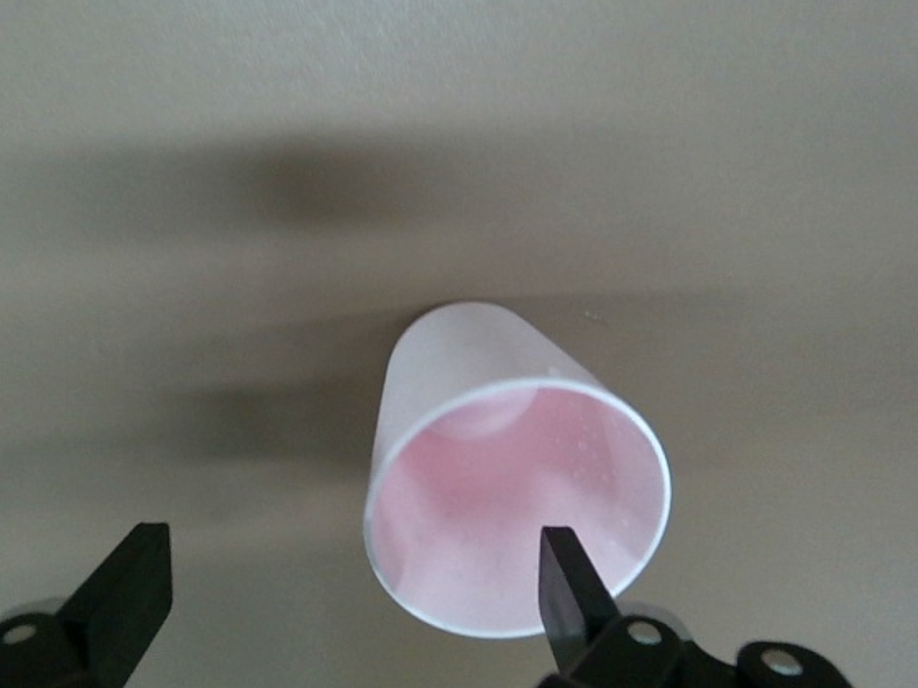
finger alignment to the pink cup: 1.9 in right, 0.2 in up.
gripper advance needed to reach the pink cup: 2.6 in.
